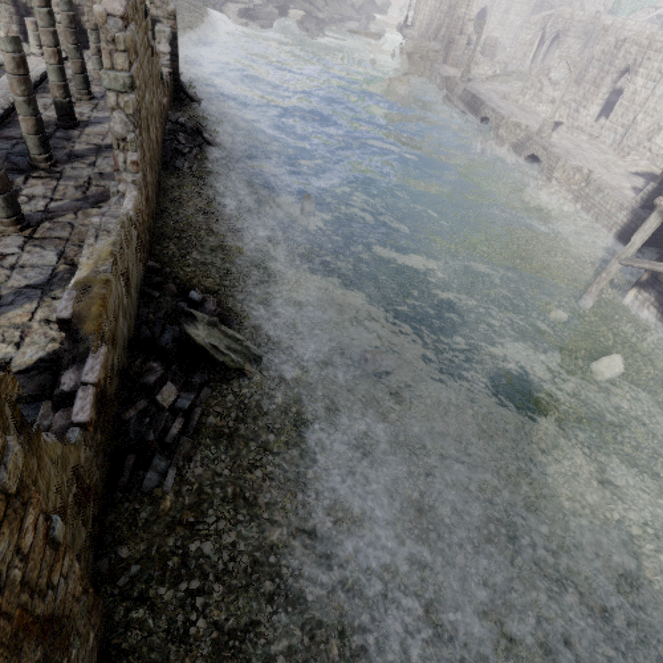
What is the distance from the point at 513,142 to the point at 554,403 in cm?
2474

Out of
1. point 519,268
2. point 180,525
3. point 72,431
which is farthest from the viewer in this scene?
point 519,268

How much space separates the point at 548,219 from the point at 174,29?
2369 centimetres

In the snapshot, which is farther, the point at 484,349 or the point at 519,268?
the point at 519,268

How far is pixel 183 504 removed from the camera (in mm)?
8150

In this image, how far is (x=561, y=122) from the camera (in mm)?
34635

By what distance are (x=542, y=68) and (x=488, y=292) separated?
103ft

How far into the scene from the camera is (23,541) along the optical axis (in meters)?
3.28

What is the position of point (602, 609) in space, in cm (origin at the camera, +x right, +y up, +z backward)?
(569, -587, -938)

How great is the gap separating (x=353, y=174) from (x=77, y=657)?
24.9 metres

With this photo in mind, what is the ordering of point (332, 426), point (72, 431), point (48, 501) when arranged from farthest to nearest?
1. point (332, 426)
2. point (72, 431)
3. point (48, 501)

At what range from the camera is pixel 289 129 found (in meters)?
29.3

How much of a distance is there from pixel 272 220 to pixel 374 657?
52.3ft

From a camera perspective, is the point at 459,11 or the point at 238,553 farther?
the point at 459,11

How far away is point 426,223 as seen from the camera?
72.8ft

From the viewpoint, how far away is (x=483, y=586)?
9.14m

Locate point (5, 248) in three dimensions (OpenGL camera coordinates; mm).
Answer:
(-7643, 1942, -9460)

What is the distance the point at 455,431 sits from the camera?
12.2 metres

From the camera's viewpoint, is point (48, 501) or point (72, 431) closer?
point (48, 501)

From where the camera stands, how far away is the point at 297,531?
8680 millimetres

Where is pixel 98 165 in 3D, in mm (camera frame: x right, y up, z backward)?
(-7449, 5310, -13063)

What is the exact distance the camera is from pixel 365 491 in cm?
1002

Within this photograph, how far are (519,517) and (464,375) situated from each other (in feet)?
15.3
